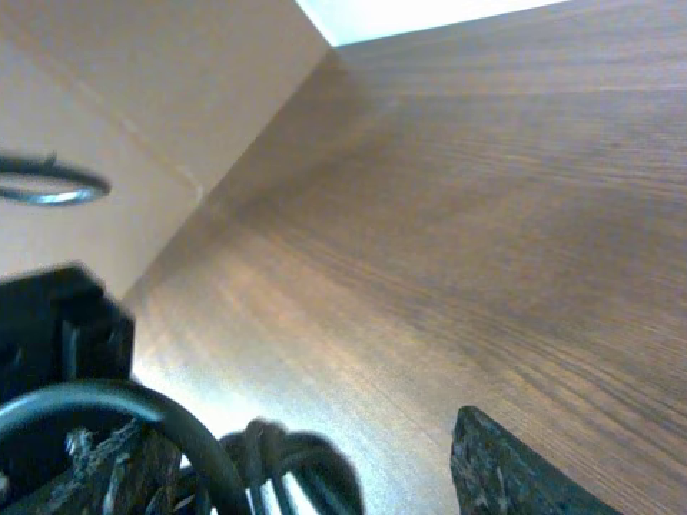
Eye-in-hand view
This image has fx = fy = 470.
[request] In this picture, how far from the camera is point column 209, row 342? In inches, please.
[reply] 23.8
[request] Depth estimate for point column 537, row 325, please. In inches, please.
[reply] 13.4
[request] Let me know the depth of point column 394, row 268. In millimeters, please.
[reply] 466
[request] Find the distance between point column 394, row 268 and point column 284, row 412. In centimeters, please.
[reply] 17.7
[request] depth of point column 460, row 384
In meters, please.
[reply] 0.349
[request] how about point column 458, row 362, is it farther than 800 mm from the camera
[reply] no
